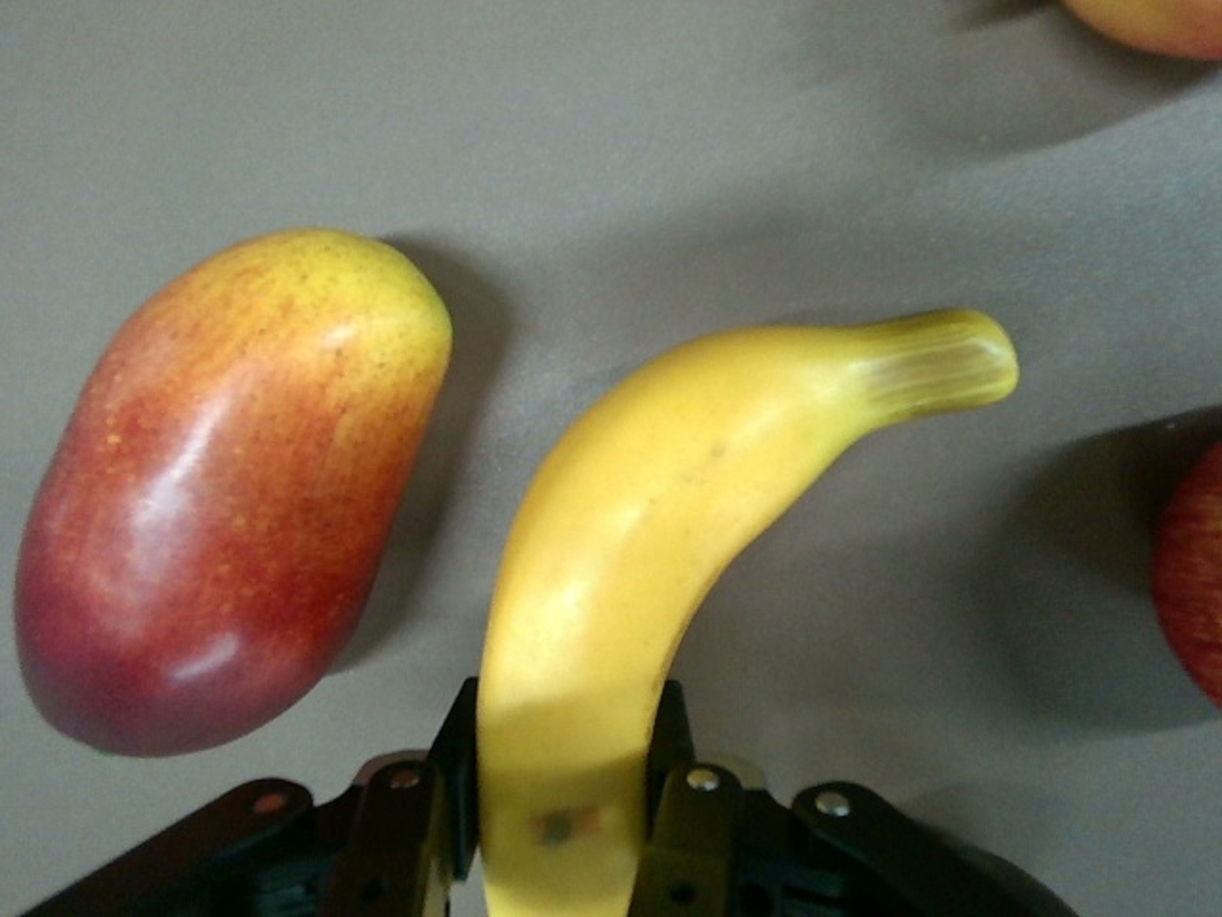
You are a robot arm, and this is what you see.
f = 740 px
In the real world, the longest dimension of the mango at [230, 478] is about 0.112 metres.
